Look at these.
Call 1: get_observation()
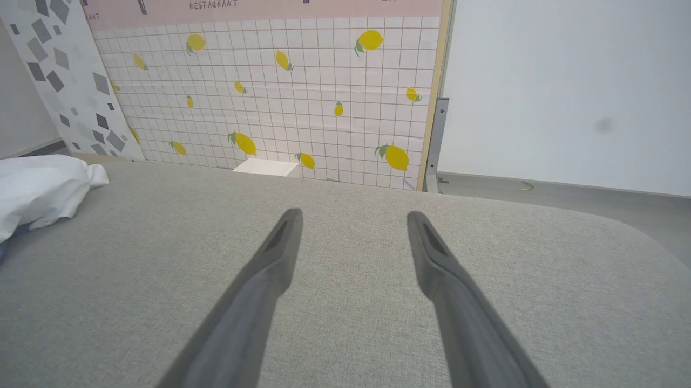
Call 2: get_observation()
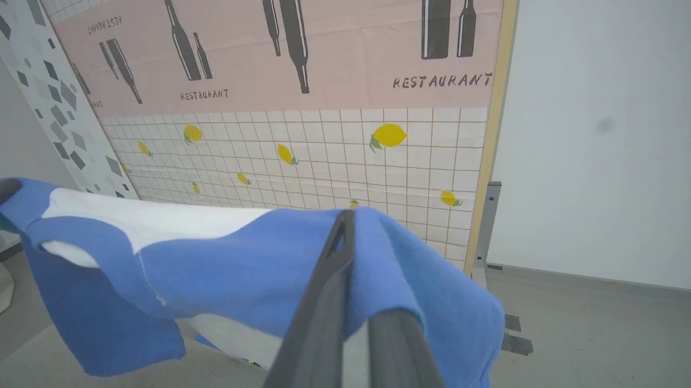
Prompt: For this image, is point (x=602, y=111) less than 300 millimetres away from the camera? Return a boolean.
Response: False

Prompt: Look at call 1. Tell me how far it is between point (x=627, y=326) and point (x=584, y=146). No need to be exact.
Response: 957 millimetres.

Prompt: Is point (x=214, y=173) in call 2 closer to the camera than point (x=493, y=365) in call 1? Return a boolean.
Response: False

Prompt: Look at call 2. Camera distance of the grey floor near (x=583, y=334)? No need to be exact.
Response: 697 millimetres.

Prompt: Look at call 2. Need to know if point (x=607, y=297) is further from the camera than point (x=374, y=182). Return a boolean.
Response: True

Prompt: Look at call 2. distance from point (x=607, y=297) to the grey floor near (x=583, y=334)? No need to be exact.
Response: 180 millimetres.

